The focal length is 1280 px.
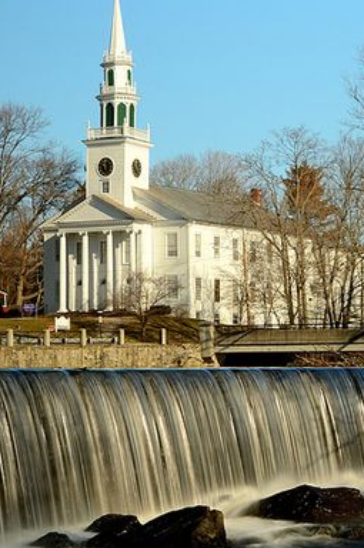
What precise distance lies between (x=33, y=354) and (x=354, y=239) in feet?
82.9

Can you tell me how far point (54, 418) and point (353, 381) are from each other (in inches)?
370

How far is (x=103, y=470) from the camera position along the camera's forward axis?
21476mm

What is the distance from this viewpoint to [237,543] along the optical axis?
19145 millimetres

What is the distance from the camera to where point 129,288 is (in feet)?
262

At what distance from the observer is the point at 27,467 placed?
794 inches

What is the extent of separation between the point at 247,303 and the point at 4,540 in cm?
5162

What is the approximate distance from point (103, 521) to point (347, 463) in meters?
9.03

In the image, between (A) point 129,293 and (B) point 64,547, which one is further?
(A) point 129,293

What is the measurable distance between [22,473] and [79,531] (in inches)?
50.5

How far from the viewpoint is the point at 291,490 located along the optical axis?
21.8 m

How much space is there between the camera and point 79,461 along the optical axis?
21.1 meters

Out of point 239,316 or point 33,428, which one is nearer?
point 33,428

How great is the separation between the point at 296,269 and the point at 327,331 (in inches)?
630

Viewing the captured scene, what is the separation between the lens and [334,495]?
2178 centimetres

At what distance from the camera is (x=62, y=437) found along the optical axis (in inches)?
832

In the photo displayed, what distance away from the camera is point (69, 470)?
68.4 feet

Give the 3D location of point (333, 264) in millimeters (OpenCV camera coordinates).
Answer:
(7906, -488, 66850)

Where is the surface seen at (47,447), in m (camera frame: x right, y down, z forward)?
(-2.17, 2.81, 20.75)

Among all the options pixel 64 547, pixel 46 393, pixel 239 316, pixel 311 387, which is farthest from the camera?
pixel 239 316

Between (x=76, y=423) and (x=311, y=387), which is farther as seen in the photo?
(x=311, y=387)

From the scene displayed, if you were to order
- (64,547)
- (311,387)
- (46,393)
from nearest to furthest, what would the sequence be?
(64,547) → (46,393) → (311,387)

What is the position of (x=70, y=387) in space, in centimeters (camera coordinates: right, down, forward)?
(-192, 196, 2216)
